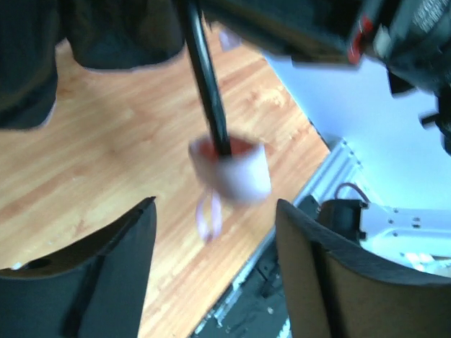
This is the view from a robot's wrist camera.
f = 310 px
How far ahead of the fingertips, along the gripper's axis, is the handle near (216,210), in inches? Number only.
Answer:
7.1
